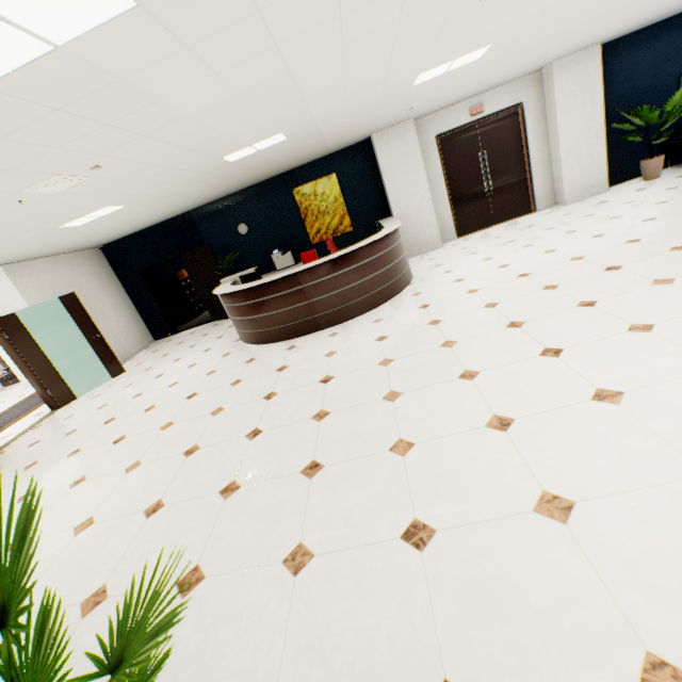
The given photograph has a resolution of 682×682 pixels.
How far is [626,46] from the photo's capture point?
7438 mm

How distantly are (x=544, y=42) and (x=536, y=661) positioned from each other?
7.56m

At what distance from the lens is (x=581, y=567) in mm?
1556

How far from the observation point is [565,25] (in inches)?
191

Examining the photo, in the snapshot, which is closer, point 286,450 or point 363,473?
point 363,473

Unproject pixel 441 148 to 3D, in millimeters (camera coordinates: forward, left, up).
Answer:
(8391, -2478, 4733)

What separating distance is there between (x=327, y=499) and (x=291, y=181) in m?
8.24

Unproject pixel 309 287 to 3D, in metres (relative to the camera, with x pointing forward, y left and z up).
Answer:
(5.68, 0.52, 0.90)

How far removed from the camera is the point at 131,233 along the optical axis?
935 centimetres

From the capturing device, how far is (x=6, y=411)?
28.1ft

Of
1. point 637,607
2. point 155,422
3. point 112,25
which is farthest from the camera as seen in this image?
point 155,422

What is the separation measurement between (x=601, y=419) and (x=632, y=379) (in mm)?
509

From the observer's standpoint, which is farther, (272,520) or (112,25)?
(272,520)

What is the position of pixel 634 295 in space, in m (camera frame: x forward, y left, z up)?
(3.51, -3.02, 0.47)

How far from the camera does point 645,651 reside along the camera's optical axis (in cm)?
125

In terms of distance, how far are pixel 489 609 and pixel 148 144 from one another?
15.1ft

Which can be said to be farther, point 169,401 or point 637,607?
point 169,401

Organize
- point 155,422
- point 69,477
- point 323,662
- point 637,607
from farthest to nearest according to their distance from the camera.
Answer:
point 155,422 > point 69,477 > point 323,662 > point 637,607

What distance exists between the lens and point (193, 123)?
3.38 metres

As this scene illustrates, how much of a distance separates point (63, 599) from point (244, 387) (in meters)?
2.73

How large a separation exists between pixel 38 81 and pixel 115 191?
3.15 m

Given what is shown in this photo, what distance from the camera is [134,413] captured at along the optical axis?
17.5 feet

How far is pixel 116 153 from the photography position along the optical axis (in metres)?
3.43
